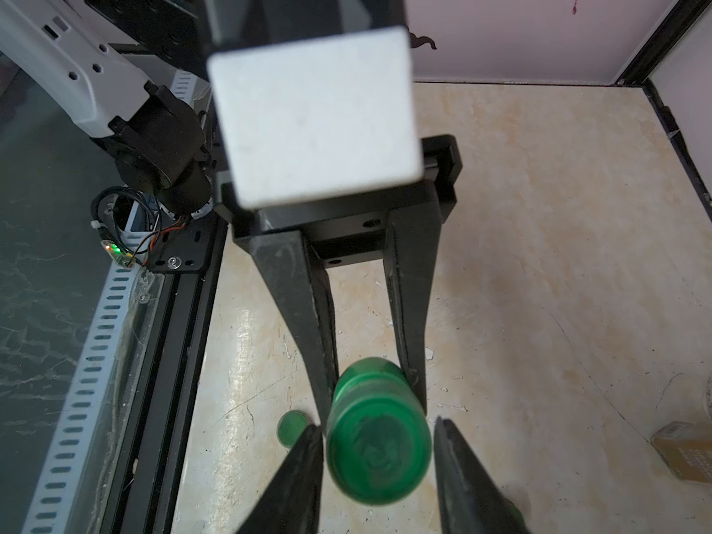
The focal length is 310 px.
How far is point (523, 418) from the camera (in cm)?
34.1
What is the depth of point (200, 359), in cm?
35.5
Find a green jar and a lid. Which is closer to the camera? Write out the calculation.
Green jar: at (377, 423), depth ≈ 9.4 cm
Lid: at (294, 421), depth ≈ 32.4 cm
Comparison: 9.4 < 32.4
Closer: green jar
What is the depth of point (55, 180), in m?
0.43
